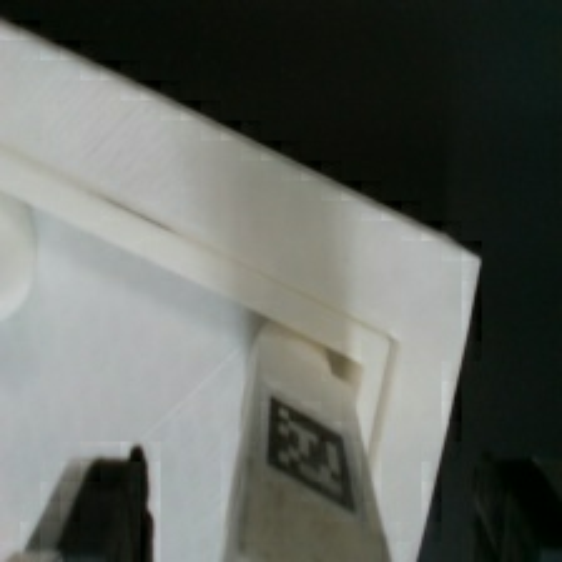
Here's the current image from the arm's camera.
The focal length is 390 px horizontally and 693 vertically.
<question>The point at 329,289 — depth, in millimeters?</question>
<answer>approximately 121 mm</answer>
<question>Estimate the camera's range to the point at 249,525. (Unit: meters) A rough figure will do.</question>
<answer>approximately 0.07 m</answer>
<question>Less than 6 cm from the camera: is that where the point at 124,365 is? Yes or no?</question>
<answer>no</answer>
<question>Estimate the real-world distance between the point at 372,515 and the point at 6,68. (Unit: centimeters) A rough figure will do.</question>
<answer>approximately 12 cm</answer>
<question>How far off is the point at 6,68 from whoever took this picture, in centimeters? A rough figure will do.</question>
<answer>approximately 11 cm</answer>
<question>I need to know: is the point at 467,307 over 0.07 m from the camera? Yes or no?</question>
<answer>yes</answer>
